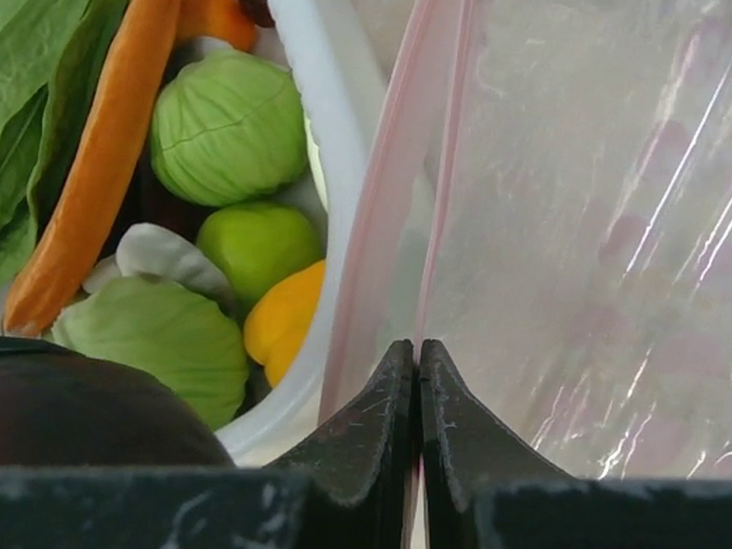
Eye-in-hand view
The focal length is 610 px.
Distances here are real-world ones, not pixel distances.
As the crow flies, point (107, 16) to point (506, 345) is 29.0 cm.
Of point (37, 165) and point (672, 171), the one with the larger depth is point (37, 165).
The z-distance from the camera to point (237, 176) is 35.4 cm.
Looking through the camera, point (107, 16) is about 35.8 cm away.
